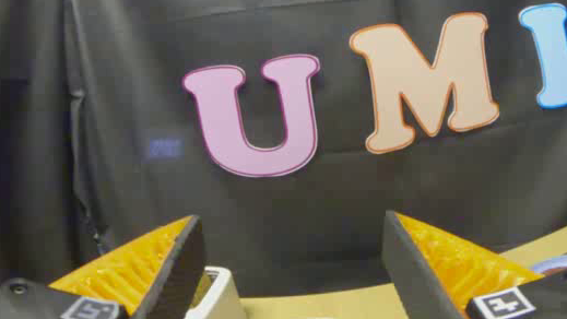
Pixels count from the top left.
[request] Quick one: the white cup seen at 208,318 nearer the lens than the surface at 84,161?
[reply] Yep
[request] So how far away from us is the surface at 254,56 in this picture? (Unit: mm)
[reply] Around 734 millimeters
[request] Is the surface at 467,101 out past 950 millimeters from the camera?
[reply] Nope
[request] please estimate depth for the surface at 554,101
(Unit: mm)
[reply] Around 726 millimeters
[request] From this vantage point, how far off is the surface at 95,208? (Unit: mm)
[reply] Around 766 millimeters
